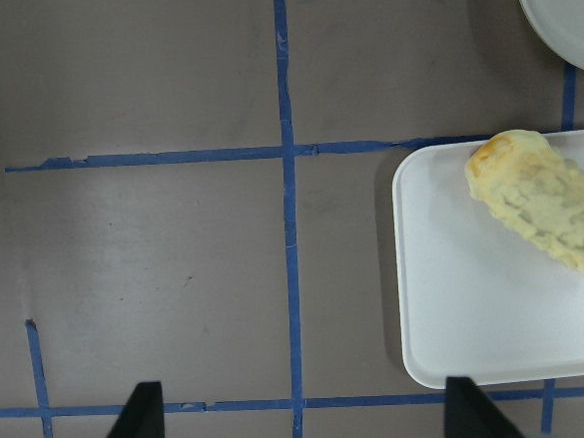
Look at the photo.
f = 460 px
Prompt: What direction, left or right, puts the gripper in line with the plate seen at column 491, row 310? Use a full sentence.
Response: From the hand's current position, the plate seen at column 491, row 310 is to the right.

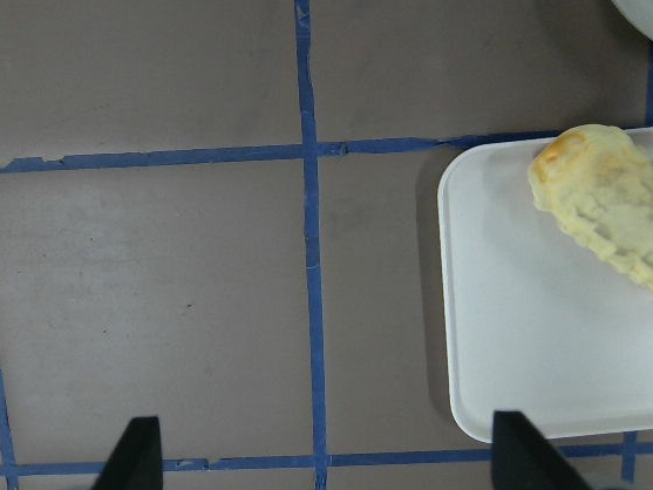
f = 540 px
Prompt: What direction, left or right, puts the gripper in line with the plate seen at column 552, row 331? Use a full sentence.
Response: From the hand's current position, the plate seen at column 552, row 331 is to the right.

